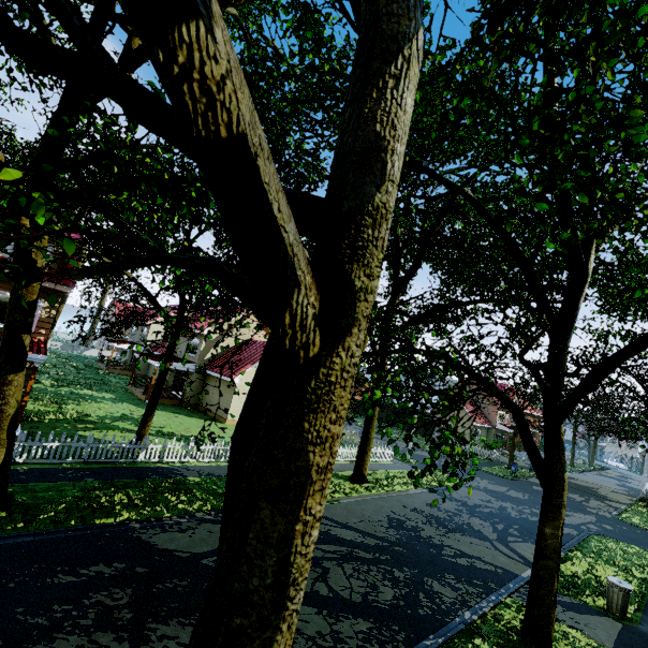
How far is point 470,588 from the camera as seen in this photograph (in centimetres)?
1047

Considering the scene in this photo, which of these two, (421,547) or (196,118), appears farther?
(421,547)

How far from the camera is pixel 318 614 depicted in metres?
7.80

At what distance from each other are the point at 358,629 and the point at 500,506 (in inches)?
656

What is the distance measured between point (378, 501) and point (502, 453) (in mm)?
37268

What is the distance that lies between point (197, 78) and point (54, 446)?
15.1 metres

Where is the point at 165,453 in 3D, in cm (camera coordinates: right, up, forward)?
(-683, -560, 1470)

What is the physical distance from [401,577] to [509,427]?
1732 inches

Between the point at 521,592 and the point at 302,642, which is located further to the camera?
the point at 521,592

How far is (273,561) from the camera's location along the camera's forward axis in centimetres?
176

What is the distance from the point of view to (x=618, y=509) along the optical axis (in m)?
28.1

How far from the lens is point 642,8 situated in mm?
3824

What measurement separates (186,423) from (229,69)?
23.8 meters

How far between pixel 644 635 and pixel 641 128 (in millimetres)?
13826

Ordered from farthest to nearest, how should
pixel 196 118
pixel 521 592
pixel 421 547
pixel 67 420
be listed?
pixel 67 420 > pixel 421 547 > pixel 521 592 > pixel 196 118

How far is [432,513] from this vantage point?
54.3 ft

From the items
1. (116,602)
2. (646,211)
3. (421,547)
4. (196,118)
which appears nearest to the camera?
(196,118)

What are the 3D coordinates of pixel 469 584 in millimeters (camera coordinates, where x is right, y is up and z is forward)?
(4597, -8235, 10703)

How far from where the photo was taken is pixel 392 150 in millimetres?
2231

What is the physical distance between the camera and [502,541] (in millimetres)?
14999

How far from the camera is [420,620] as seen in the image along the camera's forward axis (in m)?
8.42

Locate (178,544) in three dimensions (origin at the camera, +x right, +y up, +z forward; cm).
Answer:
(-397, -604, 925)

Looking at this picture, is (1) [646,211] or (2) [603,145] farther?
(1) [646,211]
